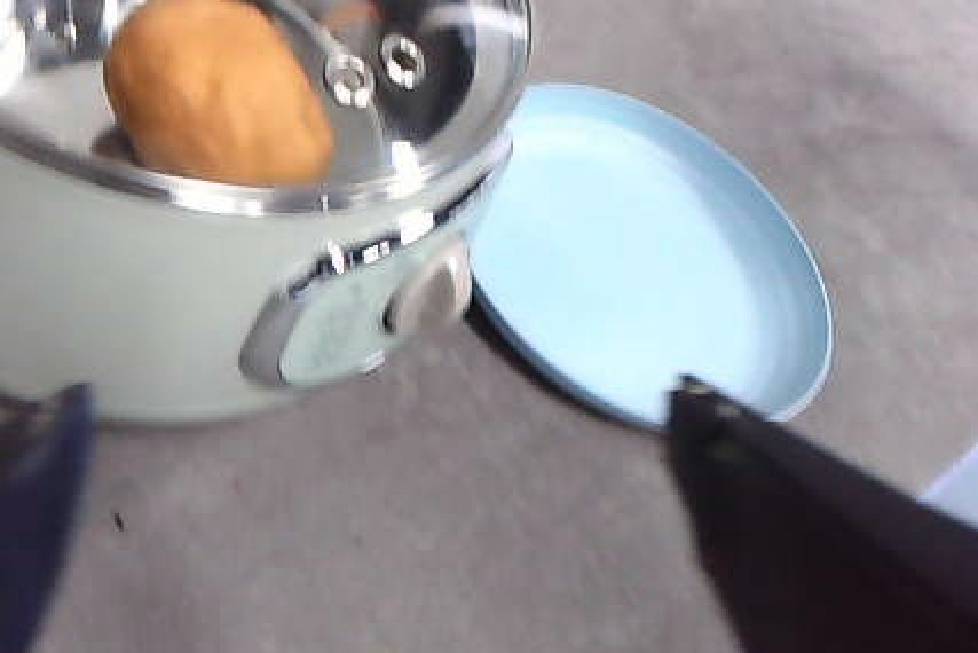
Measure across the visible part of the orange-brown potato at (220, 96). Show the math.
Physical size ~ 6.6 cm
Endpoints: (133, 147), (291, 55)
Size in the image = sqrt((291 - 133)**2 + (147 - 55)**2) = 183 px
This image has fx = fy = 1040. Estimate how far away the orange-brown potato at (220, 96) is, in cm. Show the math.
Distance = focal length * physical size / size in the image = 1040 * 6.6 / 183 = 37.5 cm
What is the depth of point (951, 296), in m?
0.58
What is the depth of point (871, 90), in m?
0.70
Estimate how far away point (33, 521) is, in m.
0.11
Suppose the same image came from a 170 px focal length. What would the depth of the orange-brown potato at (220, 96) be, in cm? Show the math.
Distance = focal length * physical size / size in the image = 170 * 6.6 / 183 = 6.1 cm
